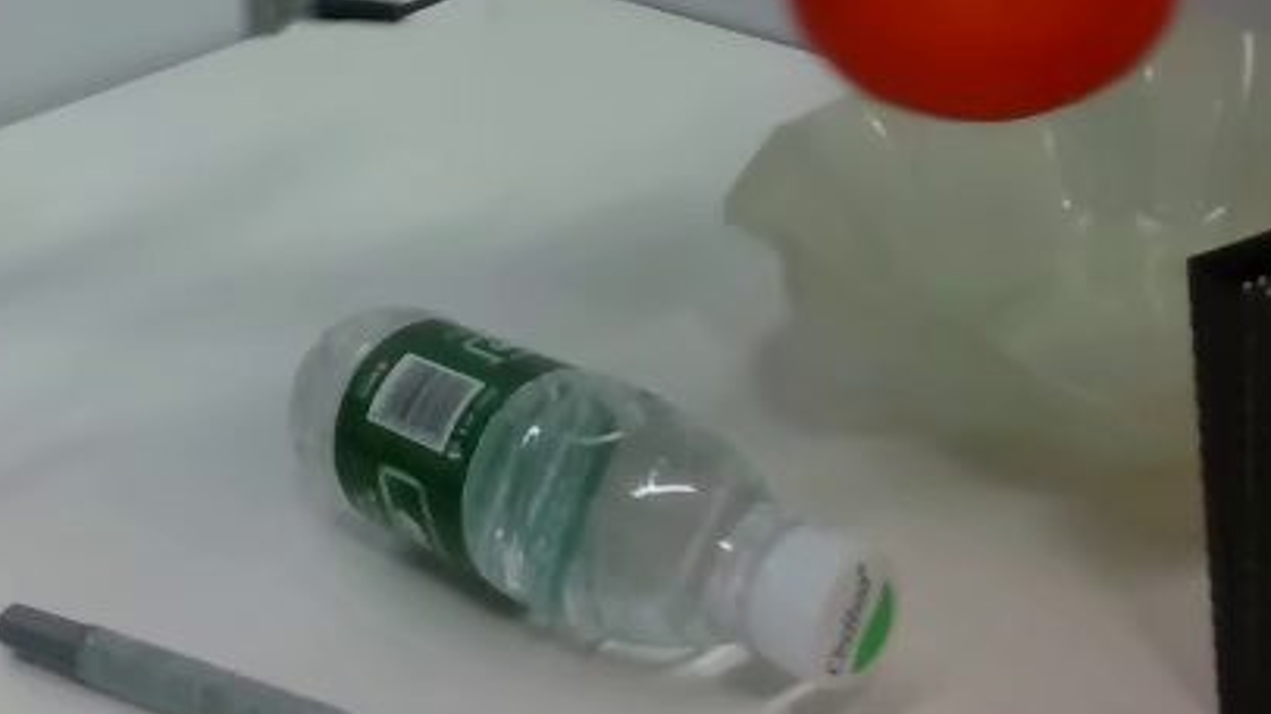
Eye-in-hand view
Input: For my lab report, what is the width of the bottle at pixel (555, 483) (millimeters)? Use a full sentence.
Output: Measured across, the bottle at pixel (555, 483) comes to 61 mm.
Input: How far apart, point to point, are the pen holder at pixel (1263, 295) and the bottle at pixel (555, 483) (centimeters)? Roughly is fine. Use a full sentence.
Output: Going straight from the pen holder at pixel (1263, 295) to the bottle at pixel (555, 483) covers 16 cm.
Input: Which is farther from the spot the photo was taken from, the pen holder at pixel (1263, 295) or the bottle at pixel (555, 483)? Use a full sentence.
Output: Looking at the pen holder at pixel (1263, 295) and the bottle at pixel (555, 483), the one further back is the bottle.
